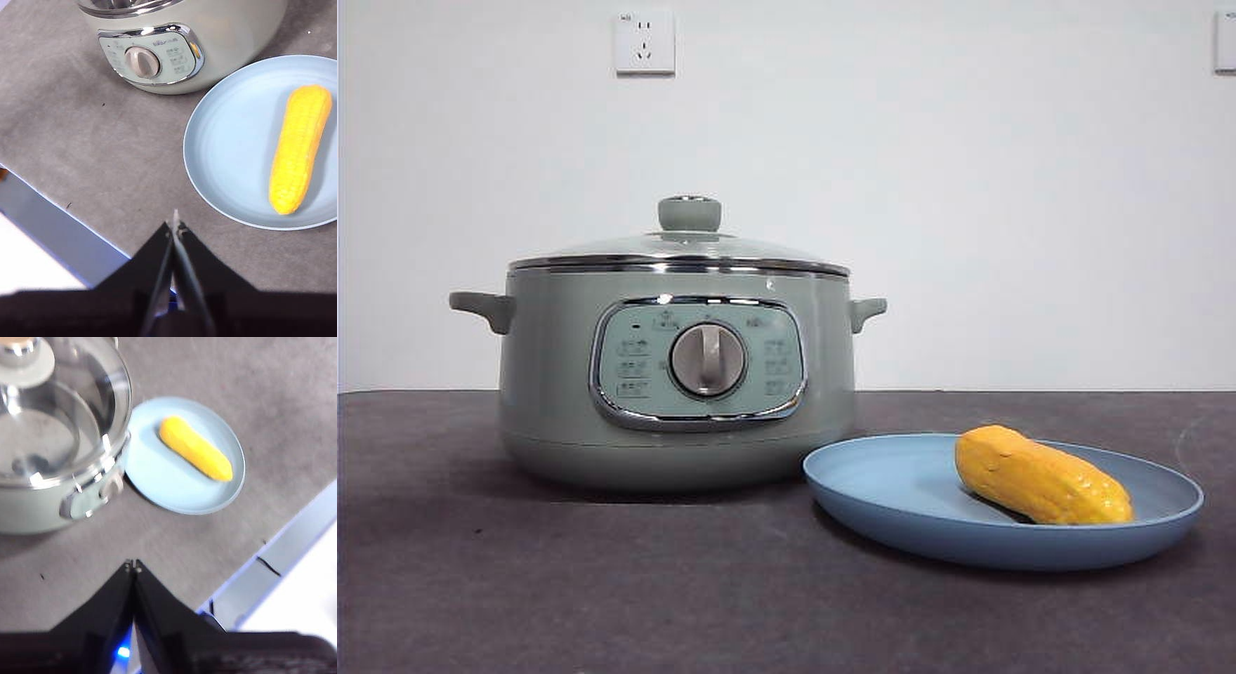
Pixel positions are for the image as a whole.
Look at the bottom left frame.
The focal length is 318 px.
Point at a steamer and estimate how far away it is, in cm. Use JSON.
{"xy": [9, 506], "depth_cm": 31.0}
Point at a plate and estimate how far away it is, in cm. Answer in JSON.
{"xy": [149, 477], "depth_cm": 46.6}
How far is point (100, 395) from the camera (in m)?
0.41
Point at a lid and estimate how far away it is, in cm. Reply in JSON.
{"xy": [44, 421], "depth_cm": 43.7}
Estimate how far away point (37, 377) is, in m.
0.30
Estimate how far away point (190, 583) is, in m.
0.42
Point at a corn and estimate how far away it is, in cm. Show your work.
Position in the image: (194, 447)
Edges: (161, 420), (230, 480)
Span in the image = sqrt((230 - 161)^2 + (480 - 420)^2) = 91 px
Actual span: about 13.7 cm
Distance = focal length * actual span / span in the image = 318 * 13.7 / 91 = 47.9 cm
